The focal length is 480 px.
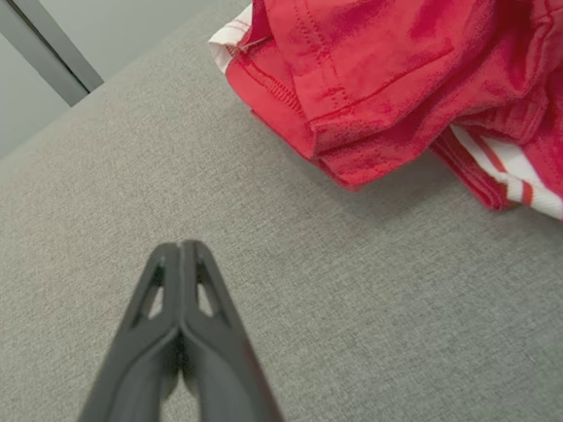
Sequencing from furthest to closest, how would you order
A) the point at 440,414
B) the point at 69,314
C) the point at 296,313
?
the point at 69,314 > the point at 296,313 > the point at 440,414

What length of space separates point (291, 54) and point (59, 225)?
0.206m

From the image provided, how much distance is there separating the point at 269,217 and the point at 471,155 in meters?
0.093

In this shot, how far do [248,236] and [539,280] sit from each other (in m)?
0.121

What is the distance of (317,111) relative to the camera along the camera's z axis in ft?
0.678

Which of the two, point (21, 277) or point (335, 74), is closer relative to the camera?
point (335, 74)

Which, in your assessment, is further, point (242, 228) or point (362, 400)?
point (242, 228)

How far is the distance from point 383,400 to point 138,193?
0.191m

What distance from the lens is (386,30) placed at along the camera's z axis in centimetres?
20.7

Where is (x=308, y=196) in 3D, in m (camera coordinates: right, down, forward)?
(0.013, -0.007, 0.253)

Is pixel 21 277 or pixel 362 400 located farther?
pixel 21 277

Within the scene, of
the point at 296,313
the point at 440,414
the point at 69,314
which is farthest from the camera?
the point at 69,314

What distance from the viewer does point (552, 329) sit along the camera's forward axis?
19.1 centimetres

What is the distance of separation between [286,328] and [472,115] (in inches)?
4.46

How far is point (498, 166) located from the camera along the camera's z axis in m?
0.211

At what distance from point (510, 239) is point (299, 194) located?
93mm

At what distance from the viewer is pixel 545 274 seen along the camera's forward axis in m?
0.200

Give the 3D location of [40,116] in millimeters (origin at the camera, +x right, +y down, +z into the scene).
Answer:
(-399, -162, 742)

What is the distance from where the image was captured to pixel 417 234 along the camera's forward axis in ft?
0.732

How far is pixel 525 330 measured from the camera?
19.3 centimetres

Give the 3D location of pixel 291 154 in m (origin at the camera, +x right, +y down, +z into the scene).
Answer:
(0.004, -0.031, 0.274)

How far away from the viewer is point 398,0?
0.209 metres

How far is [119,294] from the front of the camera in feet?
0.855
